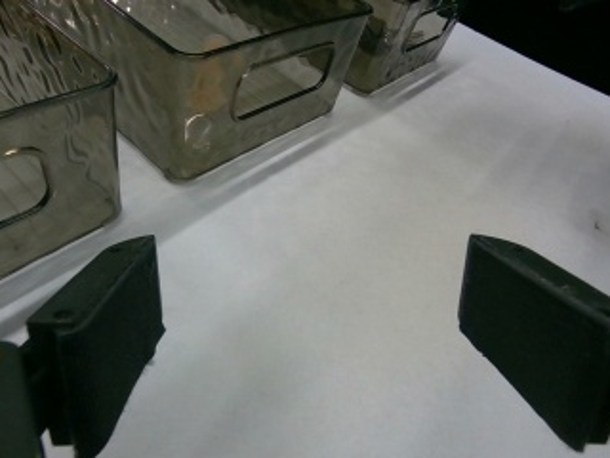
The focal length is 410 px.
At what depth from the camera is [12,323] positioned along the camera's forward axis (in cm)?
15.3

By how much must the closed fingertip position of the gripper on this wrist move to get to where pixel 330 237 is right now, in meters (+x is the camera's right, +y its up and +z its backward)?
(0.011, 0.002, -0.118)

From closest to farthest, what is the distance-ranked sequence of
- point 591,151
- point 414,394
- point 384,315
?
point 414,394 < point 384,315 < point 591,151

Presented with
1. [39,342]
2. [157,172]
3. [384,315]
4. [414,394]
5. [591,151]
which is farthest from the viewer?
[591,151]

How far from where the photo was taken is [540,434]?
0.188m

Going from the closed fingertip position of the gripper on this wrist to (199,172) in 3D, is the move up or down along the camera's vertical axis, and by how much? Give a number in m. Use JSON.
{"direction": "up", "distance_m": 0.038}

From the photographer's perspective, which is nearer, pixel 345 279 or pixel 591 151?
pixel 345 279

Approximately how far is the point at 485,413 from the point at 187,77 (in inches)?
7.75

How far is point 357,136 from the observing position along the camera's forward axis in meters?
0.304

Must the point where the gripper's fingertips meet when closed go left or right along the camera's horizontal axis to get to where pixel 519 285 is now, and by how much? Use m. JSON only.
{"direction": "right", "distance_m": 0.038}

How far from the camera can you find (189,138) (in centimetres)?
20.5

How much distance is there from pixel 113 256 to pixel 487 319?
81 millimetres

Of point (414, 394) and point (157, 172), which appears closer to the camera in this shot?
point (414, 394)

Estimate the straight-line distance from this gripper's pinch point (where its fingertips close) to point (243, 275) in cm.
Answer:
9.3

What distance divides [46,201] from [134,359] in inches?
4.20

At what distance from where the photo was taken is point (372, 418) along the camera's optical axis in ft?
0.559

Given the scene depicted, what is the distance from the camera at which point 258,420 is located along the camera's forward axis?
157 mm

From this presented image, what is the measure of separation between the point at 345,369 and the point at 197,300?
7.2cm

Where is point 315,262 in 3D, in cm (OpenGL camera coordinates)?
(0.5, -1.7, -21.6)

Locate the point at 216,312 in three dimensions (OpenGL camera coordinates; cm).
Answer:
(-4.0, -3.7, -18.2)

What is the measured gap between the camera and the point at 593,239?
11.73 inches

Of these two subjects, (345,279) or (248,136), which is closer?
(345,279)

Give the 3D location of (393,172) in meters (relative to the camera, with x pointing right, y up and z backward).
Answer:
(0.060, 0.038, -0.287)

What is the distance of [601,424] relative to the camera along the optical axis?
7.0cm

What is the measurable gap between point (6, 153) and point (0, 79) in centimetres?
13.9

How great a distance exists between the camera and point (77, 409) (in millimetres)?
63

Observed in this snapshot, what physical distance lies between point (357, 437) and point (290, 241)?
99mm
